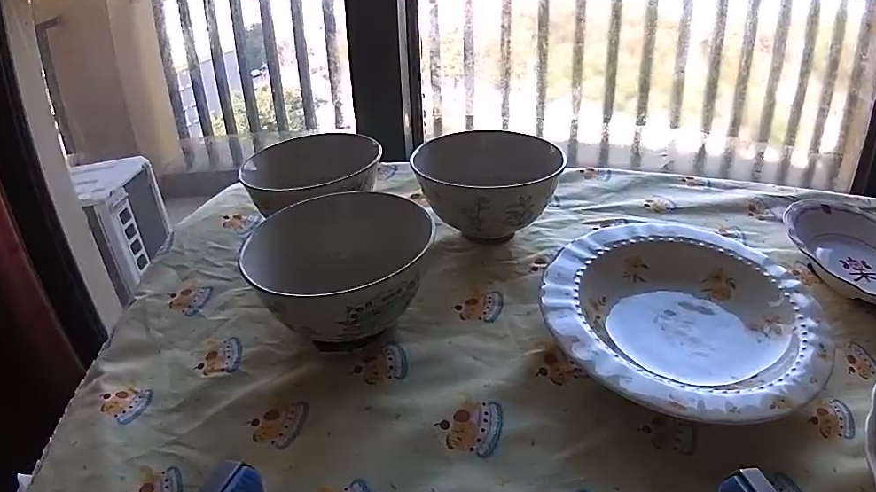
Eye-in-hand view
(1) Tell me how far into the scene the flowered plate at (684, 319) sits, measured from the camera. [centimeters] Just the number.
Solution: 37.3
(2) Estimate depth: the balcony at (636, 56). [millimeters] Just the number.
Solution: 694
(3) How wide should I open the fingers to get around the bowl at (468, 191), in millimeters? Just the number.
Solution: 102
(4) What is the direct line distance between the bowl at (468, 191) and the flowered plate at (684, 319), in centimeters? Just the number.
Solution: 18.1
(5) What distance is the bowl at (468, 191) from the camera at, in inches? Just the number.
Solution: 15.4
